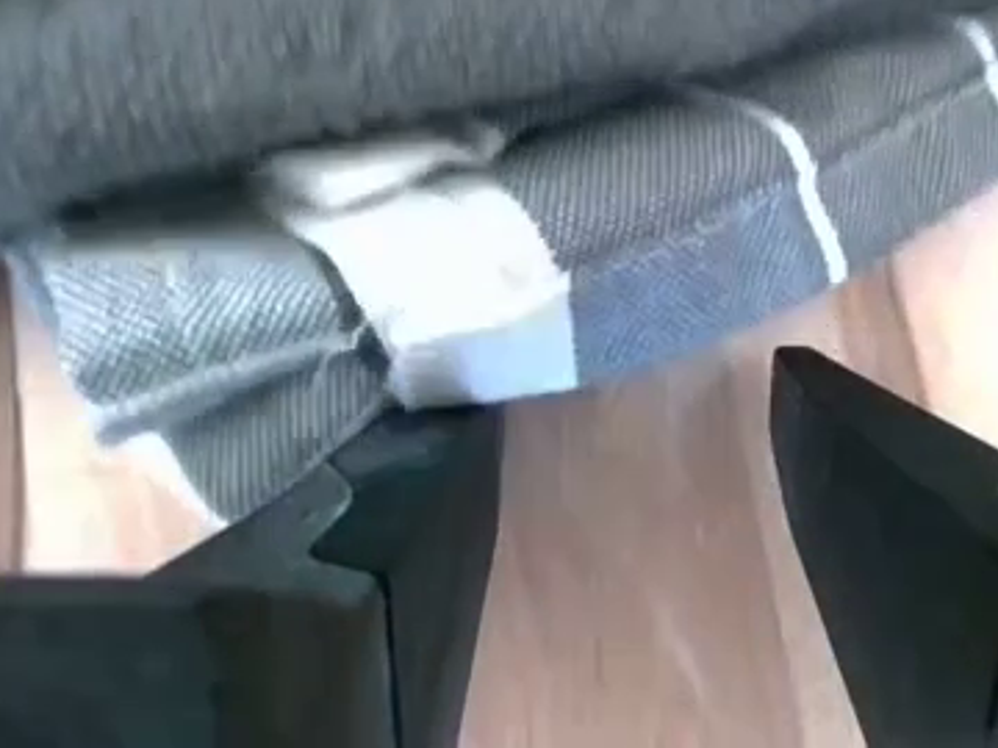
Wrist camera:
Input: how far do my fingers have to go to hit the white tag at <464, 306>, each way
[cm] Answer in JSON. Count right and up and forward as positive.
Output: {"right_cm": -2.0, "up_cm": 2.1, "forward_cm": -1.8}
